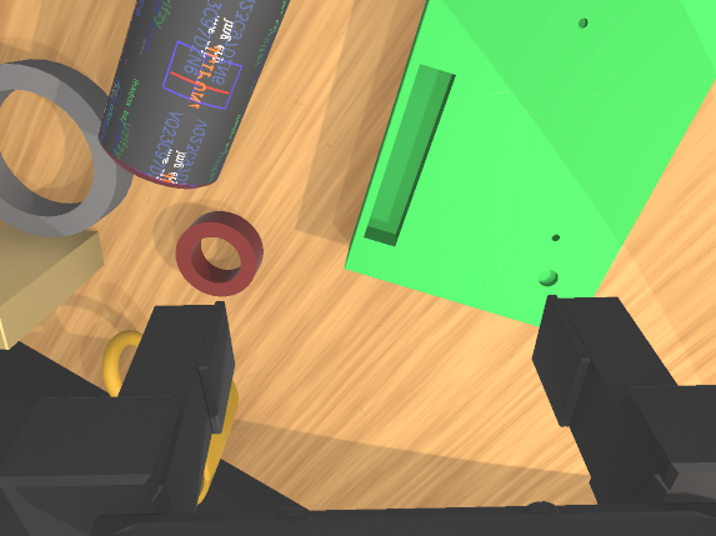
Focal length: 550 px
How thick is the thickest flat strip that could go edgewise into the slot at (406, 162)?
Approx. 1.8 cm.
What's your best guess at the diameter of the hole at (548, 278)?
Approx. 1.1 cm.
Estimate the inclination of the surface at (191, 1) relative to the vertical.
Approx. 90 deg.
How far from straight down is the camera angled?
Approx. 27 deg.
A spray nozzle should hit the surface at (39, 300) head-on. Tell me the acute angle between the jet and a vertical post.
Approx. 90 deg.
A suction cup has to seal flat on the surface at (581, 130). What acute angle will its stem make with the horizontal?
Approx. 90 deg.
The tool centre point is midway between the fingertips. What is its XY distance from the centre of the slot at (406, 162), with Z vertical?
Approx. 1.2 cm.
